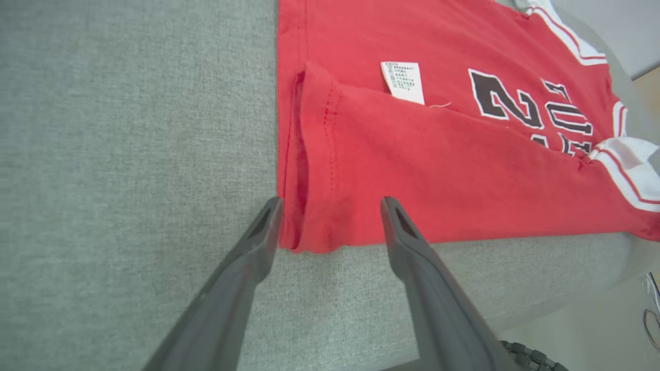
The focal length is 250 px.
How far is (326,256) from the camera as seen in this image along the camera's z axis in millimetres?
124

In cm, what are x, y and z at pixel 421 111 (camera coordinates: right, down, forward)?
(5.8, -3.9, 15.2)

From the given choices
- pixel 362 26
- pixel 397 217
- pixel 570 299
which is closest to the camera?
pixel 397 217

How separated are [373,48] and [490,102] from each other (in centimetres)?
9.9

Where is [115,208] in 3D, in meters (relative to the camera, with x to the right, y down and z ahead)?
(-0.083, 0.013, 0.098)

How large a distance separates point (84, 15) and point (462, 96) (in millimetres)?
216

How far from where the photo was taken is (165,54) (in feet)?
0.379

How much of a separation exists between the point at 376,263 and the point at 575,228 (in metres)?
0.185

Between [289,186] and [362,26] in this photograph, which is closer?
[289,186]

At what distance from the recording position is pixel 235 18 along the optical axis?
0.132 metres

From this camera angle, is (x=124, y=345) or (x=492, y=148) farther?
(x=492, y=148)

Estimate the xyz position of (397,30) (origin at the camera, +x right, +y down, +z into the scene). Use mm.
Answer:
(49, -100, 171)

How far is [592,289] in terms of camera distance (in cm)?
21.0

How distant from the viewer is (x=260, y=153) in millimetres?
120

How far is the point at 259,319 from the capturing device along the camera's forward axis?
0.361ft

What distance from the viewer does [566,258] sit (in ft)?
0.638

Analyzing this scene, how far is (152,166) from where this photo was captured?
0.105 m

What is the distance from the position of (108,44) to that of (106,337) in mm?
123

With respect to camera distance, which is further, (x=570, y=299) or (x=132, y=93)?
(x=570, y=299)

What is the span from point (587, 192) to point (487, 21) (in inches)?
6.67

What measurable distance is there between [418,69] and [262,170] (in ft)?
0.409

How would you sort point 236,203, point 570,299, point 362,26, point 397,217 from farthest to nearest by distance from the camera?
point 570,299 → point 362,26 → point 236,203 → point 397,217

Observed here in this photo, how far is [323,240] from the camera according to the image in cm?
12.4
